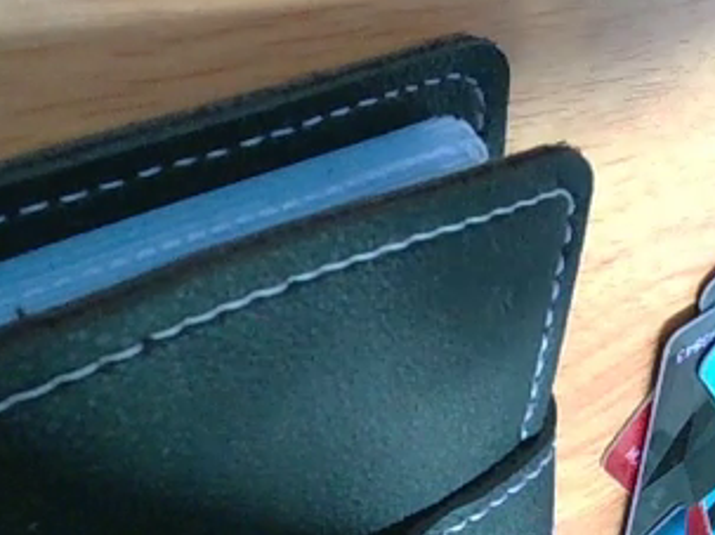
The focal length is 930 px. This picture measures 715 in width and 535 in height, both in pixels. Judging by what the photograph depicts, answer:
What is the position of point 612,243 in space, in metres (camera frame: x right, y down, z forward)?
(0.034, -0.003, 0.123)

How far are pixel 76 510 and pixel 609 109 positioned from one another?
77mm

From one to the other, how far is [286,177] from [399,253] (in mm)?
12

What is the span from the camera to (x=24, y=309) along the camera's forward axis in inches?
2.42

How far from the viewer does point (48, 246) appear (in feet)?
0.22

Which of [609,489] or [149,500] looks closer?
[149,500]

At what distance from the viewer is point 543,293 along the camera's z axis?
0.284ft

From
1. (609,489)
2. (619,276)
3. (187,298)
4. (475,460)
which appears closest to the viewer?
(187,298)

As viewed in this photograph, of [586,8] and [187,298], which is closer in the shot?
[187,298]

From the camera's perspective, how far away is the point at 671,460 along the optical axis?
0.543ft

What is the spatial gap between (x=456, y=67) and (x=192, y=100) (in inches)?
1.03

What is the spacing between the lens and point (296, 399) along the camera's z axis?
0.234ft

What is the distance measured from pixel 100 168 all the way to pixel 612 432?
0.11 metres

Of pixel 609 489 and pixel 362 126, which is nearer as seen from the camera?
pixel 362 126

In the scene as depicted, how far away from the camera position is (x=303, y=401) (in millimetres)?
72

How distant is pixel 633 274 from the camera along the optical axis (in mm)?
131

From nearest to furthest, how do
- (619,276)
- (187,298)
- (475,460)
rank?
(187,298), (475,460), (619,276)

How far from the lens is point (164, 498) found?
0.07 m

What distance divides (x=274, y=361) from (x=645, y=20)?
65mm

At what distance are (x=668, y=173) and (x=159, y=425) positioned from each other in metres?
0.09

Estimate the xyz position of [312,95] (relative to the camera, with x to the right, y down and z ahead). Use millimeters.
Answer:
(-4, -14, 78)

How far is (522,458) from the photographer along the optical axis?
0.315 feet

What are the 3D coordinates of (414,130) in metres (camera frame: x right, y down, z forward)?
(0.005, -0.012, 0.084)
